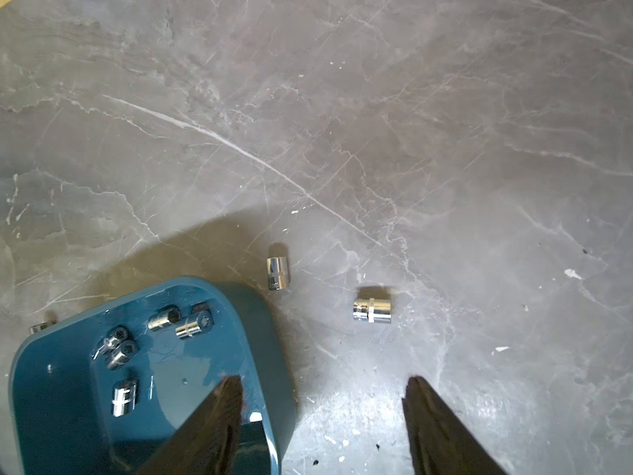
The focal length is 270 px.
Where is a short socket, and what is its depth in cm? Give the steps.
Location: (372, 310)
Edges: (353, 309), (390, 311)
Apparent size = √((390 - 353)² + (311 - 309)²) = 37 px
Physical size ≈ 2.8 cm
Distance from the camera = focal length · physical size / apparent size = 270 · 2.8 / 37 = 20.4 cm
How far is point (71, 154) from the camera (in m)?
0.319
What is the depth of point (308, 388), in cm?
23.2
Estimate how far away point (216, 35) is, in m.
0.271
